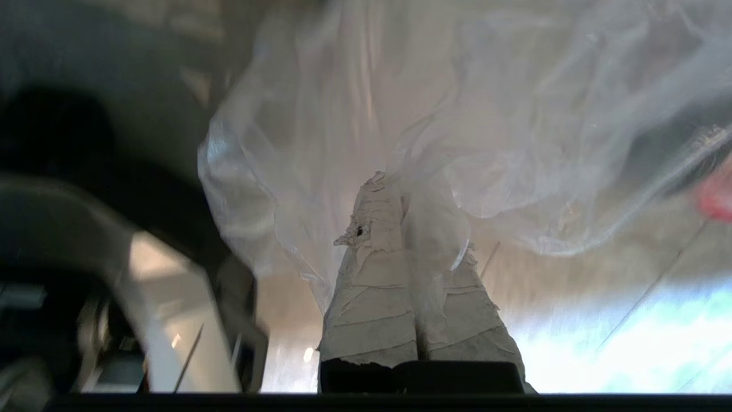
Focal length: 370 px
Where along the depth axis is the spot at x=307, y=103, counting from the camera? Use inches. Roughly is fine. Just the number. 21
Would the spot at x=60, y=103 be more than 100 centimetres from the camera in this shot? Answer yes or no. no
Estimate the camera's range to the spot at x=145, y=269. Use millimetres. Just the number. 386
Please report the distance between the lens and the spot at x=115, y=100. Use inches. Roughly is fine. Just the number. 21
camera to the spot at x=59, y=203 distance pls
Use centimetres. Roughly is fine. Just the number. 34
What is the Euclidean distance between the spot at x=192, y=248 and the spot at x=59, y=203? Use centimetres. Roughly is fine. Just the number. 12
